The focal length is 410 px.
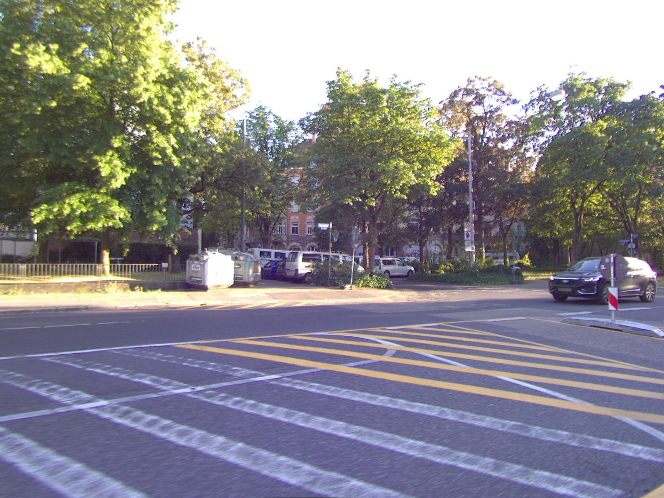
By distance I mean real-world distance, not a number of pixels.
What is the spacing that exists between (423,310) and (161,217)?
1187 centimetres

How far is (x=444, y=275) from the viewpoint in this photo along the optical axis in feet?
96.5

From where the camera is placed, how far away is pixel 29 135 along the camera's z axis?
17.3m

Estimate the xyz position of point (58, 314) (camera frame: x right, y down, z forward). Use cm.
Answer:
(-732, 169, 1061)

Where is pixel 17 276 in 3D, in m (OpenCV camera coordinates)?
(-13.11, 1.11, 16.45)

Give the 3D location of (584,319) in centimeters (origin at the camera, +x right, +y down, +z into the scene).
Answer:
(574, 155, 956)

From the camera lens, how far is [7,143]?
18091mm

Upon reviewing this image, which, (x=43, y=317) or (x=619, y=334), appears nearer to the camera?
(x=619, y=334)

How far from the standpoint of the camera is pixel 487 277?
27.8 meters

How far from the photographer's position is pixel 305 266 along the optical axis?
77.5 ft

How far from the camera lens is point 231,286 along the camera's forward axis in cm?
1852

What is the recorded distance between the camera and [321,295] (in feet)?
56.3

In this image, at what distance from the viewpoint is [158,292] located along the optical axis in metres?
15.6

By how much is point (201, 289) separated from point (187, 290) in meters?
0.68

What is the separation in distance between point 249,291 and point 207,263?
2199 mm

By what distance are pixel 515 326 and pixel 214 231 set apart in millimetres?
54302

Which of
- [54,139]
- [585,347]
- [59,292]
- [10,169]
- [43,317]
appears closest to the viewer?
[585,347]

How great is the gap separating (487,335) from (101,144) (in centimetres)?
1594

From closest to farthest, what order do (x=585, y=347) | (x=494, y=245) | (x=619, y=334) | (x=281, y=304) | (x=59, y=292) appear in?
1. (x=585, y=347)
2. (x=619, y=334)
3. (x=281, y=304)
4. (x=59, y=292)
5. (x=494, y=245)

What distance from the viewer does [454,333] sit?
25.9 feet

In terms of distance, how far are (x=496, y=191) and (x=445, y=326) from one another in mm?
22171

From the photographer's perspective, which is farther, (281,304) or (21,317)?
(281,304)

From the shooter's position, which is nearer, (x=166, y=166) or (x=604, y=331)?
(x=604, y=331)
